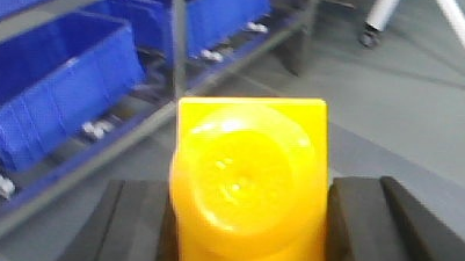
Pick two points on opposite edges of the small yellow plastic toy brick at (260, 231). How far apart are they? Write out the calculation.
Physical size ≈ 2.5 cm
Edges: (178, 231), (323, 232)
Size in the image = √((323 − 178)² + (232 − 231)²) = 145 px
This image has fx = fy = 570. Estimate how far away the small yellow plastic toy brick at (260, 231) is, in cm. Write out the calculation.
Depth = focal length × physical size / size in the image = 570 × 2.5 / 145 = 9.8 cm
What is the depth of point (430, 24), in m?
2.428
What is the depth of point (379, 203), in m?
0.099
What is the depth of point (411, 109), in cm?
192.8
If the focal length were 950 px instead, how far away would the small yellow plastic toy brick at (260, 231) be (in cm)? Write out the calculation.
Depth = focal length × physical size / size in the image = 950 × 2.5 / 145 = 16.4 cm
